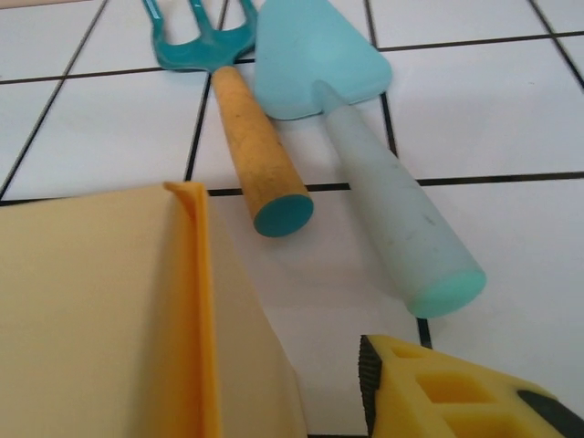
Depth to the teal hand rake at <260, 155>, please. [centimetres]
~14.8 cm
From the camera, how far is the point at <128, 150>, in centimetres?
~19.1 cm
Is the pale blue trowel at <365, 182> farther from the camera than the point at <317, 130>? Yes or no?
no
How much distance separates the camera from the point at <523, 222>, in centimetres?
~14.5 cm
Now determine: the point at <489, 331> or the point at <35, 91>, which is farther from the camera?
the point at <35, 91>
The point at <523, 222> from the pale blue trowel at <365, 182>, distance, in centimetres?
~6.9 cm
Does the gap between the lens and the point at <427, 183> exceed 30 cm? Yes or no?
no
